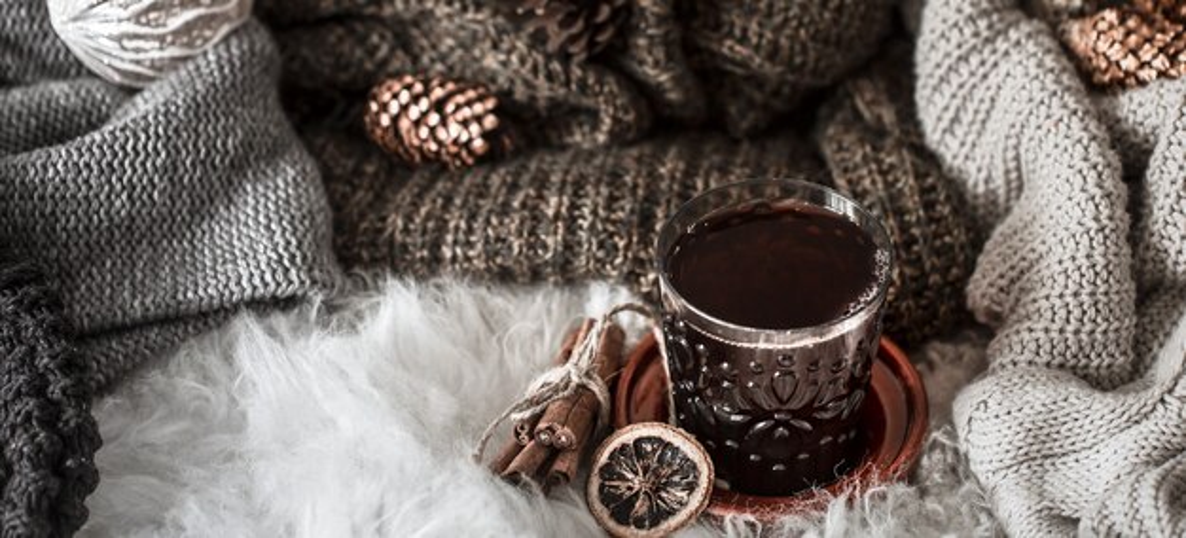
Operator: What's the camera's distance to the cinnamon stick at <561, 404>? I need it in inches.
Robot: 28.6 in
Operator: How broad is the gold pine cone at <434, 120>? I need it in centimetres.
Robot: 3.4 cm
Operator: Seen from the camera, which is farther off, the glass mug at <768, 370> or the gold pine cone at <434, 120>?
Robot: The gold pine cone
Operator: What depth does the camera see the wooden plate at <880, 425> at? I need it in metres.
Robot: 0.741 m
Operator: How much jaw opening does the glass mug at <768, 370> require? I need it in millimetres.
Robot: 72 mm
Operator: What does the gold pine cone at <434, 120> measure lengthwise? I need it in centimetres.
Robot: 5.8 cm
